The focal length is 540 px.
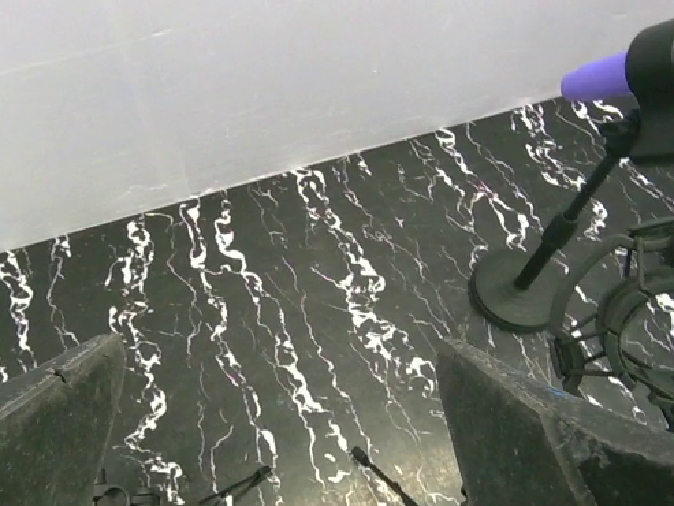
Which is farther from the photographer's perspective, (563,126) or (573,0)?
(563,126)

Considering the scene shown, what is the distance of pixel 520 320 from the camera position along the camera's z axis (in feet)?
2.045

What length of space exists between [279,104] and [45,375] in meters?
0.593

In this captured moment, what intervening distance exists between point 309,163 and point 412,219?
16.5 centimetres

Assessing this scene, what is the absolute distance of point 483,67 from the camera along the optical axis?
0.753m

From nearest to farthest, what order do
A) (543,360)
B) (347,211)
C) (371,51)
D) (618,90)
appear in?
(618,90) → (543,360) → (371,51) → (347,211)

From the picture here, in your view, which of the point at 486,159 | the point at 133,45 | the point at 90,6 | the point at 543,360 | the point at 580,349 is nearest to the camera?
the point at 580,349

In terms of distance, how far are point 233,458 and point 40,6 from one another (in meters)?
0.462

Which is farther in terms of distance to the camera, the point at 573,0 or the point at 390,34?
the point at 573,0

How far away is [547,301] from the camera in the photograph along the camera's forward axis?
2.095ft

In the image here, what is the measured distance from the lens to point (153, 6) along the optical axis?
1.658 feet

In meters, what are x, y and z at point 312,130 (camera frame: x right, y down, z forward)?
(-0.033, -0.159, 0.712)

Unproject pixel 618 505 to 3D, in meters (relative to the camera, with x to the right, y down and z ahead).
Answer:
(0.037, 0.034, 0.072)

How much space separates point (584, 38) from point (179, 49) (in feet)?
1.865

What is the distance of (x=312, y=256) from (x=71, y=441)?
1.860 feet

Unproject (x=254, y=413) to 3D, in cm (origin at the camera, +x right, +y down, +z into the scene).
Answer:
(-8.7, 17.1, 55.6)

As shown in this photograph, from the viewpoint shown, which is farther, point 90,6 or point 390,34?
point 390,34

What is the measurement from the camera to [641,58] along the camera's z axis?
397 millimetres

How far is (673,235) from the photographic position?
226mm

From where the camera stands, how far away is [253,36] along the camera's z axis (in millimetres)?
574

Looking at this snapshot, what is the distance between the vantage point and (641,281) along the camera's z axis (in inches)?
8.67

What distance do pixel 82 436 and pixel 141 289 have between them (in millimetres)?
547

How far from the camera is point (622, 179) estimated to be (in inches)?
30.51
